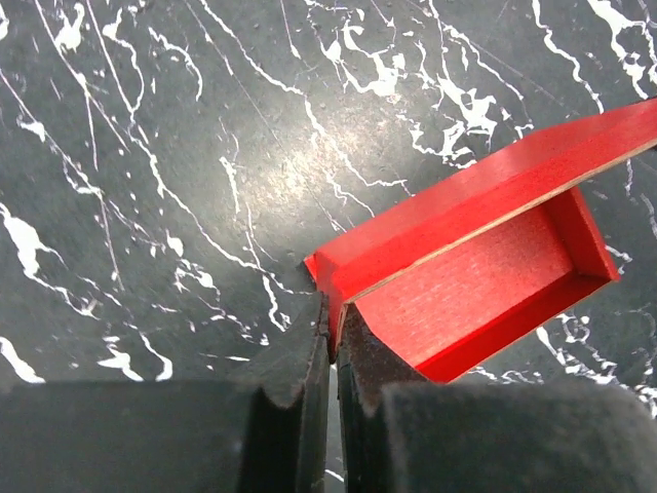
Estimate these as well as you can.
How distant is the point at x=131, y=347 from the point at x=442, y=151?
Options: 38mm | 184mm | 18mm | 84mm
184mm
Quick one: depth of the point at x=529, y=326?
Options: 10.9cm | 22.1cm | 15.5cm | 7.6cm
22.1cm
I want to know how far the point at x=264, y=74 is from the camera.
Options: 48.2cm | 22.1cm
22.1cm
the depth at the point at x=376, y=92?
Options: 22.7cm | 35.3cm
22.7cm
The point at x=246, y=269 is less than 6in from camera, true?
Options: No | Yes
No
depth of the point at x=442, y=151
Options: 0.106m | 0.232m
0.232m
